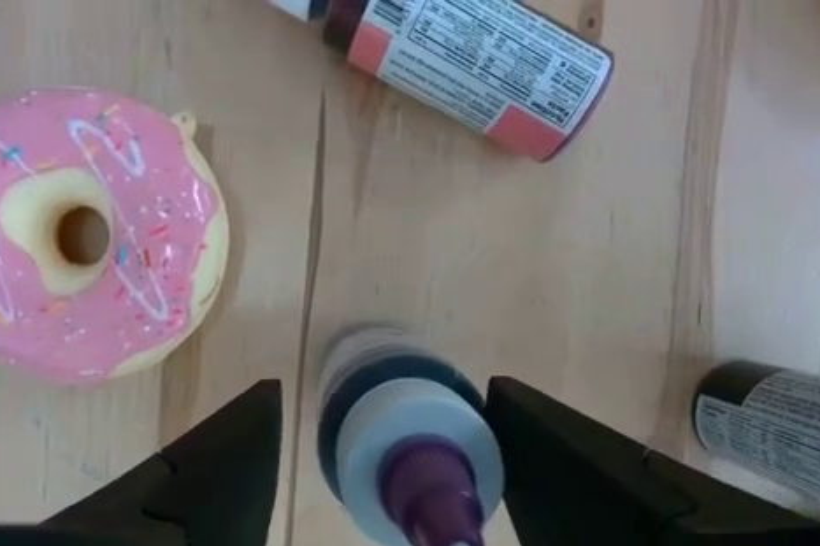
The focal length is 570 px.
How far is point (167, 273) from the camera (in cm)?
15.2
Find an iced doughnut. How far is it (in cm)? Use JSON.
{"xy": [78, 222], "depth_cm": 17.3}
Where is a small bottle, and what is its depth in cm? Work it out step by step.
Location: (808, 429)
Opposite edges: (794, 489), (818, 377)
Span in pixels = √((818 - 794)² + (489 - 377)²) = 115 px
Physical span ≈ 3.1 cm
Distance from the camera = focal length × physical span / span in pixels = 570 × 3.1 / 115 = 15.4 cm
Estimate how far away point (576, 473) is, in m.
0.073
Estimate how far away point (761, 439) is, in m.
0.159
